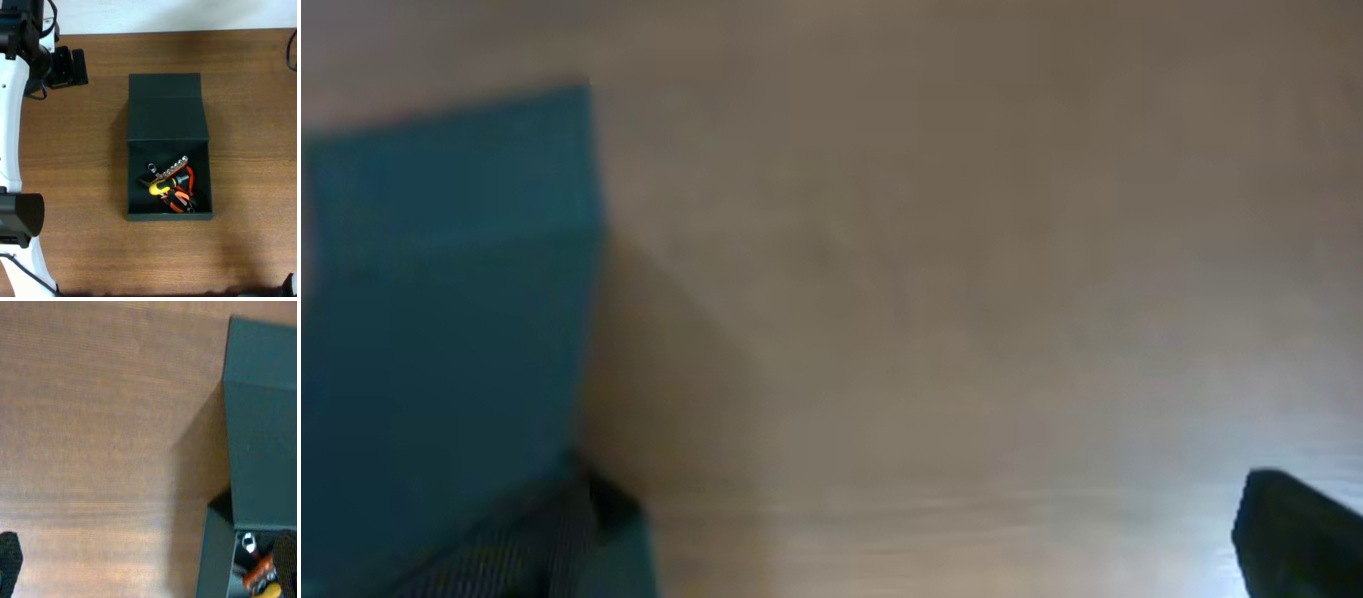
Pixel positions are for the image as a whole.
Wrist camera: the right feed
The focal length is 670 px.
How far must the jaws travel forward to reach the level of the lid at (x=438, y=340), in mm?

Approx. 232 mm.

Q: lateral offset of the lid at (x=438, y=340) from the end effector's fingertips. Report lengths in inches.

10.1 in to the left or so.

